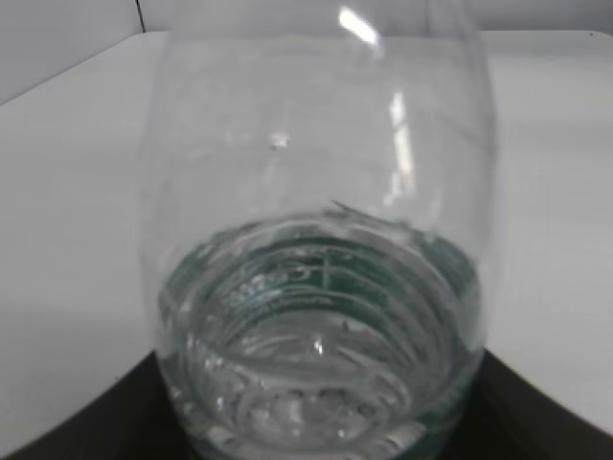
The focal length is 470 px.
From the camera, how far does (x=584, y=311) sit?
0.18m

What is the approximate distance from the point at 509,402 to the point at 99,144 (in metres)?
0.33

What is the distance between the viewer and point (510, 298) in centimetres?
19.1

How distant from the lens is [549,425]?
2.87 inches

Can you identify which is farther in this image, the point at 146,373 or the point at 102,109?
the point at 102,109

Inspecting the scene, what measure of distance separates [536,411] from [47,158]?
328 mm

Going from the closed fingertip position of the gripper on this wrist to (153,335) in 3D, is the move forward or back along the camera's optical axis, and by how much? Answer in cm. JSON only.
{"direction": "forward", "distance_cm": 6.7}

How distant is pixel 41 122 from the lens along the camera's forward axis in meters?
0.37

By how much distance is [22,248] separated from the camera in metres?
0.23

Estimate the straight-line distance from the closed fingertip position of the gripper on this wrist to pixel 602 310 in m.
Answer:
0.13

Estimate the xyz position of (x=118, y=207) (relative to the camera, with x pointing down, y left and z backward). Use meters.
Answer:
(-0.004, 0.105, -0.264)

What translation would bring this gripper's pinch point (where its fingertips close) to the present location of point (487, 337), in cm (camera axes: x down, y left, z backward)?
(1.0, -6.4, -5.5)

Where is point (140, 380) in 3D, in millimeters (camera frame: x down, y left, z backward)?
(31, 31, -89)

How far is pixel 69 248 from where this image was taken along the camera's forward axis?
0.764ft

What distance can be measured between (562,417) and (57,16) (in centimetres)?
59.6

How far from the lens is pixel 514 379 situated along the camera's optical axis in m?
0.09

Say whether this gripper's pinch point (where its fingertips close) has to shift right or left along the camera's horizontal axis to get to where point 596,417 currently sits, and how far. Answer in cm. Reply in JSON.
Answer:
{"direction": "right", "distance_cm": 8.8}

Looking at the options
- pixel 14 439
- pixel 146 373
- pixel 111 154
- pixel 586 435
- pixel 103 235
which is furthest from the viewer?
pixel 111 154

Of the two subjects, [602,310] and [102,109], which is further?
[102,109]

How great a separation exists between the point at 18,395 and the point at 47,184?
6.27 inches

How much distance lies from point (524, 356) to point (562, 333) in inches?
0.78

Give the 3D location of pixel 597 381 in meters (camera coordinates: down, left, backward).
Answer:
(0.056, -0.097, -0.158)

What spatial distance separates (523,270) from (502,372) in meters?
0.13

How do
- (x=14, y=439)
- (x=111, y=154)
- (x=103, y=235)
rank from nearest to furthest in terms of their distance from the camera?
(x=14, y=439) < (x=103, y=235) < (x=111, y=154)

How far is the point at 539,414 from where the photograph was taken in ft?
0.25

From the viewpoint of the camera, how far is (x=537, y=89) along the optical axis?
1.310 ft

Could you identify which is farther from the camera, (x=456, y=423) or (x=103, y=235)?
(x=103, y=235)
